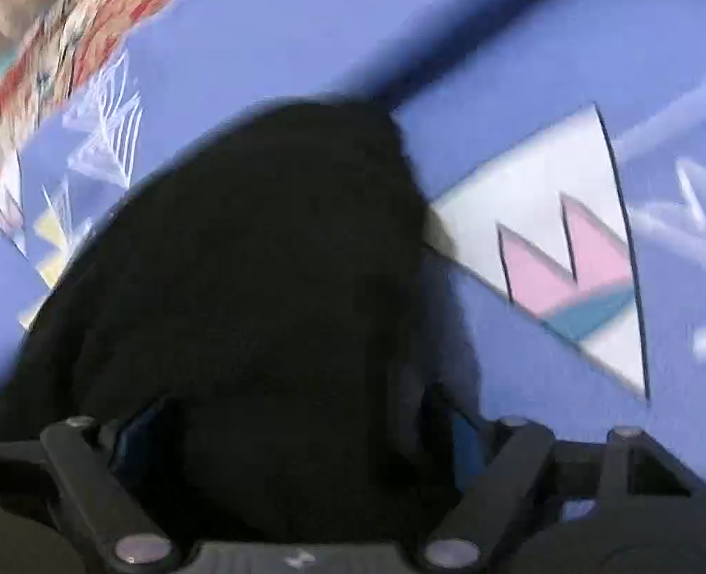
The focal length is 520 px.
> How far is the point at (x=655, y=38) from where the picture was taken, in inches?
I'd say 6.9 inches.
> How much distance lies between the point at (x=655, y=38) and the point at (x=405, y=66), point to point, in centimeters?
The distance is about 12.7 centimeters.
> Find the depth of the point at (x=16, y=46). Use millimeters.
Maybe 923 millimeters.
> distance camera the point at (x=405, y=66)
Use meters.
It's 0.252 meters away.
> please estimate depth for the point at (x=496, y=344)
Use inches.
Estimated at 6.4 inches.
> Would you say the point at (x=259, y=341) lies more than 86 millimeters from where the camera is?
Yes.
